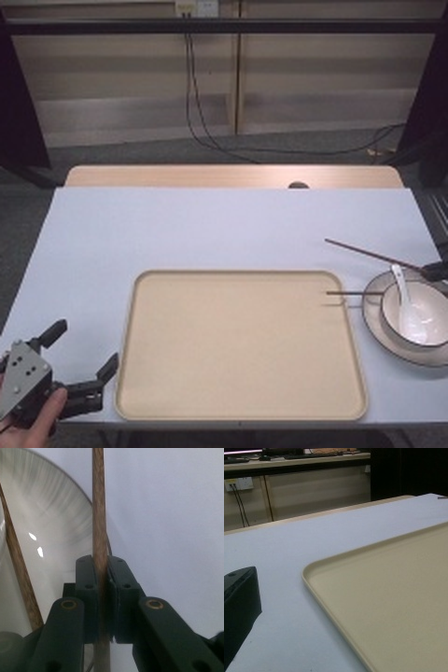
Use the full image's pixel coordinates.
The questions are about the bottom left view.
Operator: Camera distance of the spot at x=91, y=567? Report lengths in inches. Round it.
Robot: 4
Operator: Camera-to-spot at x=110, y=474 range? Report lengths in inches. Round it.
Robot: 7
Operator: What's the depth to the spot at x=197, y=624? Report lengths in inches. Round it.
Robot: 6
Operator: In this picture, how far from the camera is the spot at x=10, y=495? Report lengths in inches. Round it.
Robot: 5
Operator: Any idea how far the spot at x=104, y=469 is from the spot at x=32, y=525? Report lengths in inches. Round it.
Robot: 3
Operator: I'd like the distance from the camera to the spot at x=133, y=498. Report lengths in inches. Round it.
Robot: 7
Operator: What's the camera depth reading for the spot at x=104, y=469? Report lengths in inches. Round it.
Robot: 7
